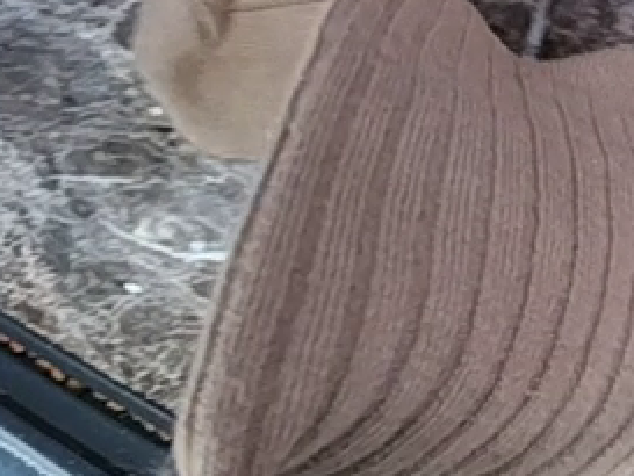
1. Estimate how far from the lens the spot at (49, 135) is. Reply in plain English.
Maybe 10.3 inches.
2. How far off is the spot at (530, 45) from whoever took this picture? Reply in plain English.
It's 7.6 inches away.
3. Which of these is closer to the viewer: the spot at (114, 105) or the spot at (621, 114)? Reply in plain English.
Going with the spot at (621, 114).
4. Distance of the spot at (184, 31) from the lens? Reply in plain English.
It's roughly 8.5 inches from the lens.
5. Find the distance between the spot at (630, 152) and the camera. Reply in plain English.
6.7 inches.
